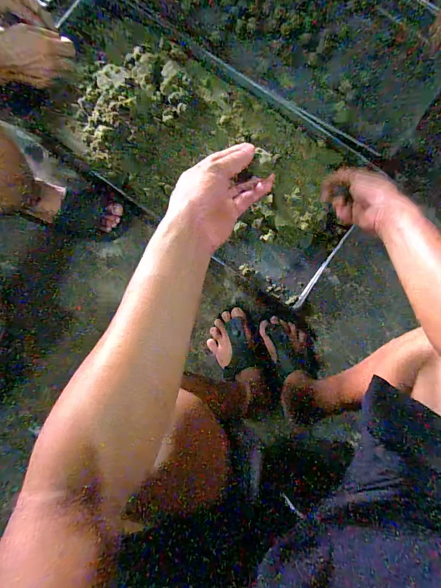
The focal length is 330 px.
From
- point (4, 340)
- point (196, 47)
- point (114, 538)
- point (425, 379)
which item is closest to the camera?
point (114, 538)

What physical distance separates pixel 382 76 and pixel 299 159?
25.2 centimetres

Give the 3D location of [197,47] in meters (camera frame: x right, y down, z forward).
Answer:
(-0.054, -0.602, 0.768)

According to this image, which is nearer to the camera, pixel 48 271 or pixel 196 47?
pixel 48 271

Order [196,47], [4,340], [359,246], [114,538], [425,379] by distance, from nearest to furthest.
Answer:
[114,538] < [425,379] < [4,340] < [359,246] < [196,47]

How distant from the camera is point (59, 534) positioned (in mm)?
238

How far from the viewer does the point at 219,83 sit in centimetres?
76.1

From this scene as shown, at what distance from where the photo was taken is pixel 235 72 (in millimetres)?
761

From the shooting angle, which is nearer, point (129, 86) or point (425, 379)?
point (425, 379)

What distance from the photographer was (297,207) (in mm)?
734

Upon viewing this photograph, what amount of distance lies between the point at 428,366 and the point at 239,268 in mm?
447

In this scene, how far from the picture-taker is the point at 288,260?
0.76 m

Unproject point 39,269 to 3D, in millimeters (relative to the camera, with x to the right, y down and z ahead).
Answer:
(-351, -54, 680)

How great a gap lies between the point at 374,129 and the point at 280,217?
0.930ft

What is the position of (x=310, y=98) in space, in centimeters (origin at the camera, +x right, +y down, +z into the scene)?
(21.5, -47.0, 74.0)

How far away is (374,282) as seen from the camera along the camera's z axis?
0.69 meters

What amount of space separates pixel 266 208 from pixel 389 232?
1.217 feet

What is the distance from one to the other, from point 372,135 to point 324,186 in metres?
0.16

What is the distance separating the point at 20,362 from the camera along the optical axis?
0.65m

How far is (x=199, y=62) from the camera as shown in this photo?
0.76m

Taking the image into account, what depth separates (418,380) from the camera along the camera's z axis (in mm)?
419

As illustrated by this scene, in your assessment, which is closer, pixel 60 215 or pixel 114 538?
pixel 114 538

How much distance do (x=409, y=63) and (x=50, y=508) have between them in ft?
2.99
